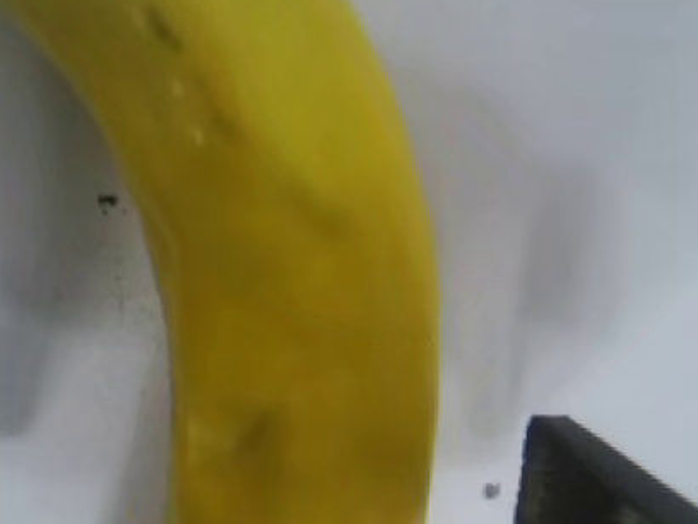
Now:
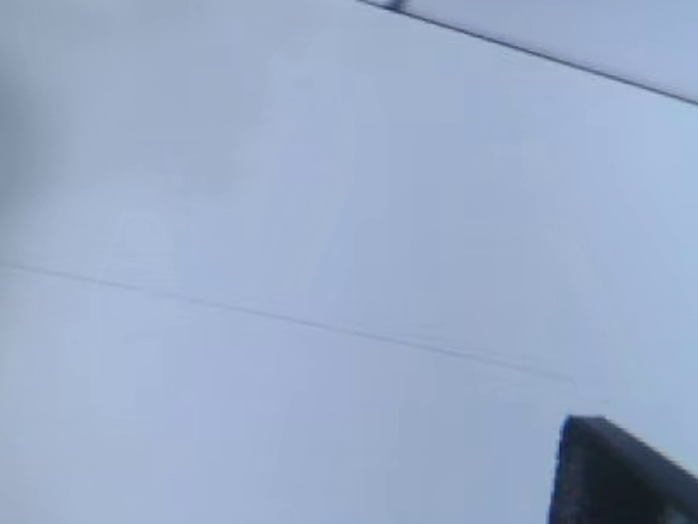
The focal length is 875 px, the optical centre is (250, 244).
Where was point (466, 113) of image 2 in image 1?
out of view
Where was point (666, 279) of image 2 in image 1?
out of view
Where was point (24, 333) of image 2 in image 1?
out of view
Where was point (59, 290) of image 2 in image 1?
out of view
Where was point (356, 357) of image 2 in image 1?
out of view
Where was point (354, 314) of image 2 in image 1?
out of view
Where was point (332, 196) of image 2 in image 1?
out of view
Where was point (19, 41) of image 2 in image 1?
out of view
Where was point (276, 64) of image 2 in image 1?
out of view
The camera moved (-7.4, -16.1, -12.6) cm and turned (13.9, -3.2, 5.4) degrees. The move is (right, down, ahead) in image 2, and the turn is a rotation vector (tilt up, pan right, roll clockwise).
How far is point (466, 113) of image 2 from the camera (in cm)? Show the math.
Same point in image 1: out of view, so can't triangulate
Depth by eye ≈ 29.7 cm
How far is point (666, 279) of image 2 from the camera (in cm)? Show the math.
Same point in image 1: out of view, so can't triangulate
Depth by eye ≈ 29.0 cm
